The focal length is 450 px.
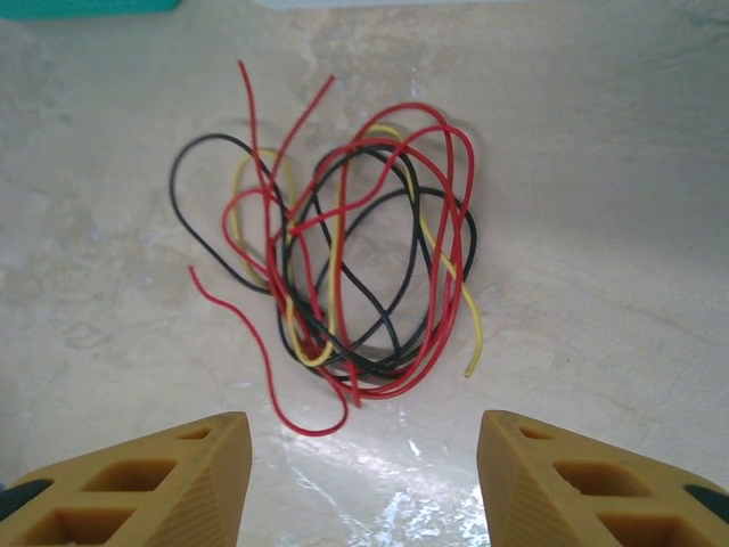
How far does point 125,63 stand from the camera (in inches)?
13.41

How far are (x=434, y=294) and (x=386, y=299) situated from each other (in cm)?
3.5

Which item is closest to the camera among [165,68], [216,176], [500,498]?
[500,498]

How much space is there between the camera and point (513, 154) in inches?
9.25

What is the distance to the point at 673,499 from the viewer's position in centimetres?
6.0

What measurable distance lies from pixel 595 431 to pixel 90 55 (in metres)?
0.44

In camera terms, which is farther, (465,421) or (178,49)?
(178,49)

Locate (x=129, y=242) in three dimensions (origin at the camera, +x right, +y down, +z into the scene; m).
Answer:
(-0.171, -0.021, 0.328)

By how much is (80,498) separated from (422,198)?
0.22 m

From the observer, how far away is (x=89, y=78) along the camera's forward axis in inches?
13.95

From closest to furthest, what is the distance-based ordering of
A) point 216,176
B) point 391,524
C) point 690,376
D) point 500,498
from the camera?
point 500,498 → point 690,376 → point 391,524 → point 216,176

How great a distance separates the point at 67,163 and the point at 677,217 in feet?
1.36

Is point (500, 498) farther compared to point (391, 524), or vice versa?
point (391, 524)

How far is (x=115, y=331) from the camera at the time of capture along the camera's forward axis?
32.9 cm

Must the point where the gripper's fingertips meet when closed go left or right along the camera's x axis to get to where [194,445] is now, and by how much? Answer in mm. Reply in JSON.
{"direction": "left", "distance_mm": 29}

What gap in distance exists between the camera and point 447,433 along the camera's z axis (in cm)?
23.9

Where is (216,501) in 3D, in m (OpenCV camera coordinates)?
(-0.025, 0.039, 0.076)

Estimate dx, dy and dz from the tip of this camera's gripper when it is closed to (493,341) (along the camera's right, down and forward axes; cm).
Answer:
(6.8, 0.3, 13.9)

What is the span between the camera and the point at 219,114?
1.002ft

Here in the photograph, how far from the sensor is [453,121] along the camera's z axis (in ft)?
0.81

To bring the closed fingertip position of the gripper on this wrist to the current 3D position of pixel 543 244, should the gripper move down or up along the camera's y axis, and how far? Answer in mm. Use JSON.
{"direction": "up", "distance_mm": 47}

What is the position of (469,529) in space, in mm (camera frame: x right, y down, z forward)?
(56, 134, 232)

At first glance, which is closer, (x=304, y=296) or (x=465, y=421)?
(x=465, y=421)

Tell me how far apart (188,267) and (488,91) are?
0.22 meters

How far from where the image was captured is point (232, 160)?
0.30 meters

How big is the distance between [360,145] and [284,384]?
0.15 meters

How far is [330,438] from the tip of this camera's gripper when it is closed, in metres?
0.18
